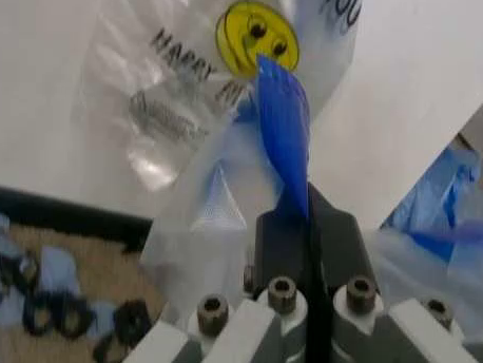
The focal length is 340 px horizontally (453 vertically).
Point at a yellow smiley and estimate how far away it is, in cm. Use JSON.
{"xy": [252, 29], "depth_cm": 37.5}
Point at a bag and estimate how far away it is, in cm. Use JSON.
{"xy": [189, 16], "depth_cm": 35.4}
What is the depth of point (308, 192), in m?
0.12
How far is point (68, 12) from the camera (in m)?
0.37
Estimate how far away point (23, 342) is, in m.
0.43
